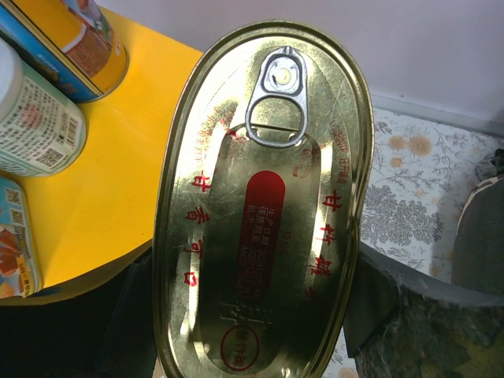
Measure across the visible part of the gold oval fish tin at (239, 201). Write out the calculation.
True size ≈ 6.9 cm
Opposite edges: (159, 189), (359, 219)
Size in the image = sqrt((359 - 159)^2 + (219 - 189)^2) = 202 px
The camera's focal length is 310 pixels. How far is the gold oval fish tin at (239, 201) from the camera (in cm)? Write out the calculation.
Distance = focal length * true size / size in the image = 310 * 6.9 / 202 = 10.6 cm
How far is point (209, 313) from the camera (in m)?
0.102
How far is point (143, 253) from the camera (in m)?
0.103
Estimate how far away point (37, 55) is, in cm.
18.3
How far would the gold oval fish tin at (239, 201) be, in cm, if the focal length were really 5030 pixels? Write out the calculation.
Distance = focal length * true size / size in the image = 5030 * 6.9 / 202 = 171.8 cm
